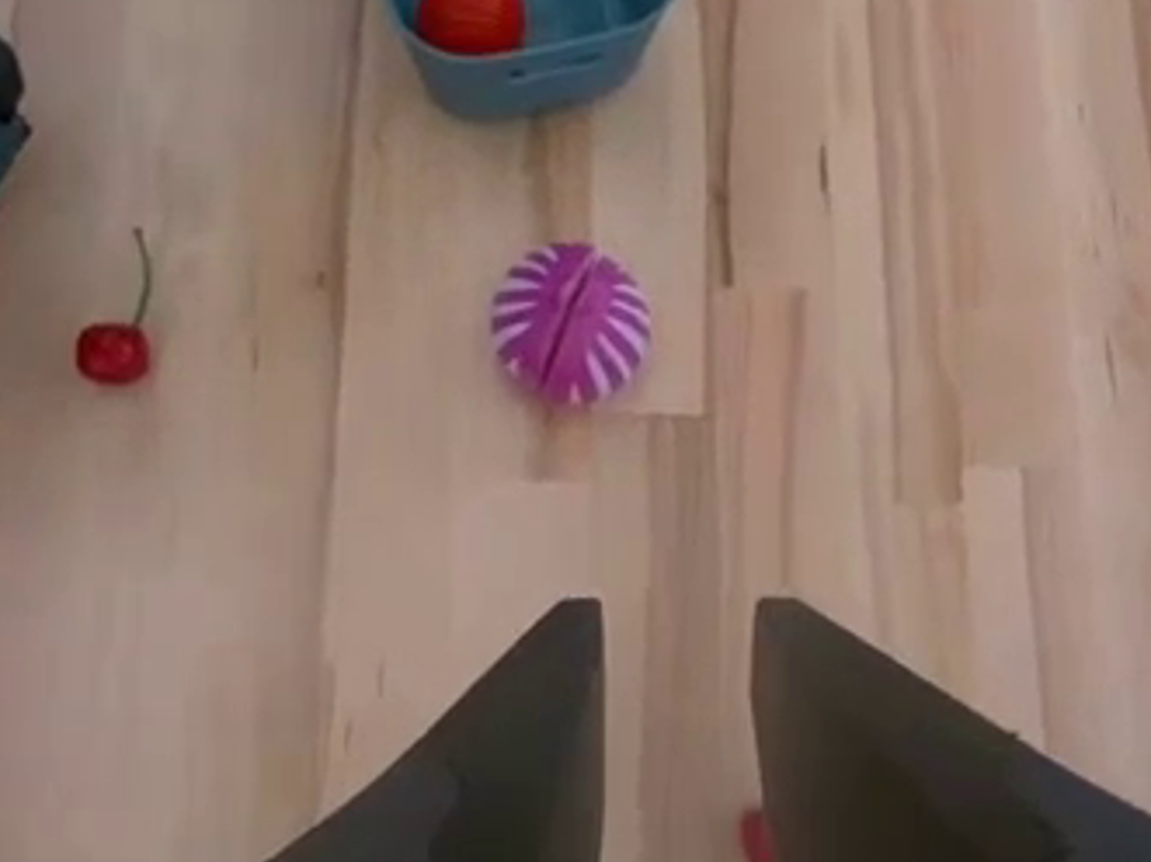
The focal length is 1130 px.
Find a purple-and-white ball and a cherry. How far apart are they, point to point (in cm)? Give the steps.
Purple-and-white ball: pixel (568, 324), depth ≈ 38.5 cm
Cherry: pixel (113, 342), depth ≈ 39.4 cm
Offset in the image plane ≈ 16.1 cm
Depth offset = 39.4 - 38.5 = 0.9 cm
Total distance = sqrt(offset in the image plane^2 + depth offset^2) = sqrt(16.1^2 + 0.9^2) = 16.1 cm
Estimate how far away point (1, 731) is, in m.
0.38
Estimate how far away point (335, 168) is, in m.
0.43
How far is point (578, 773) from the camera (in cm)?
7.7
